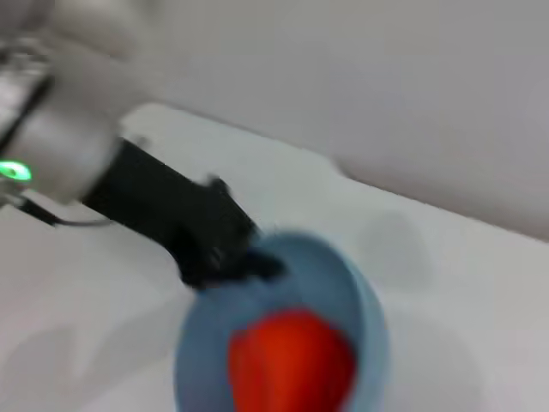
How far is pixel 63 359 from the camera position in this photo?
511 mm

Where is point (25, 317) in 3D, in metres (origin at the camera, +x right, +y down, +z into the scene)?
(-0.276, 0.119, 0.567)

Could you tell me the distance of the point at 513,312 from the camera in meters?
0.425

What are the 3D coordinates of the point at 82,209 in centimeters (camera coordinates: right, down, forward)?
(-25.8, 0.3, 68.3)

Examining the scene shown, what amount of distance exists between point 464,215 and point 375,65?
183mm

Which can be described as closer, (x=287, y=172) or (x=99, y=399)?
(x=99, y=399)

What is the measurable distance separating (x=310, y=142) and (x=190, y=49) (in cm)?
21.2

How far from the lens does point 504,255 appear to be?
46.7cm

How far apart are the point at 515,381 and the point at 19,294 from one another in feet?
1.690

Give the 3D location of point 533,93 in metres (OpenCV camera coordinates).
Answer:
(0.196, -0.088, 0.407)

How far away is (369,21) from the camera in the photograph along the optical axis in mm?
468

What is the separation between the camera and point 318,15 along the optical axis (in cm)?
50.4

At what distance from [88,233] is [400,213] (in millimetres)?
377

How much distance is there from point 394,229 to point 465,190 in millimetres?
80

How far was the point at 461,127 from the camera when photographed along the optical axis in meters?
0.473

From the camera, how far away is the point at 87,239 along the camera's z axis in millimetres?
638

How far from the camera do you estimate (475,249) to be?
48.0 cm

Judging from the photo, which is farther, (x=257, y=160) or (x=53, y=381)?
(x=257, y=160)

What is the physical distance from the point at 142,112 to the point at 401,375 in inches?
23.75

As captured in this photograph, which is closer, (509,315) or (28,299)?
(509,315)

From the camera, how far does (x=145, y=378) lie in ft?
1.542
